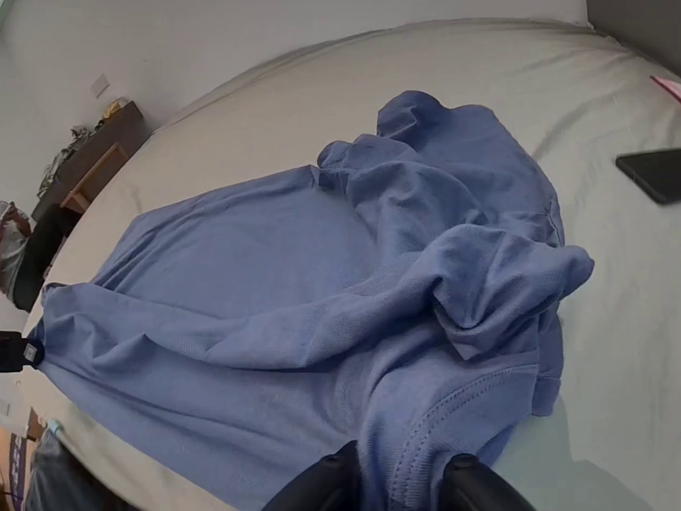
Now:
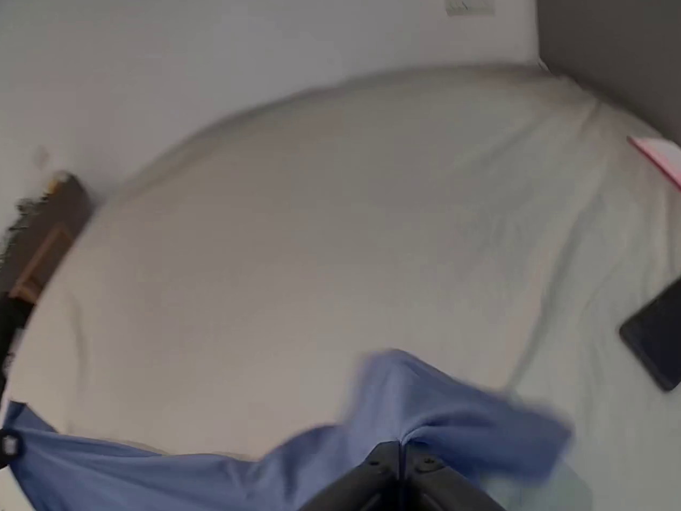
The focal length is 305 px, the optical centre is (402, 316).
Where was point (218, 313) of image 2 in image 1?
[282, 150]
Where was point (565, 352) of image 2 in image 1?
[565, 161]
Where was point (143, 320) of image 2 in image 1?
[209, 170]
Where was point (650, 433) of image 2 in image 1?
[645, 223]
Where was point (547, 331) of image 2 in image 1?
[550, 149]
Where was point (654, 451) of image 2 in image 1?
[651, 236]
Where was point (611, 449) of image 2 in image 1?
[607, 223]
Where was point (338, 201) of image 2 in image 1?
[392, 87]
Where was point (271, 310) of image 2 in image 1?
[329, 141]
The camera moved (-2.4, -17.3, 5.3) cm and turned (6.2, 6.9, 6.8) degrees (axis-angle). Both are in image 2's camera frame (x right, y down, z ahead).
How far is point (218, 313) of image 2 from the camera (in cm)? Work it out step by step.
In image 1: (282, 150)
Lens distortion: too large to triangulate
Depth by eye ≈ 32.6 cm
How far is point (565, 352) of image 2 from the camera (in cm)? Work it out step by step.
In image 1: (565, 161)
Lens distortion: too large to triangulate
Depth by eye ≈ 23.3 cm
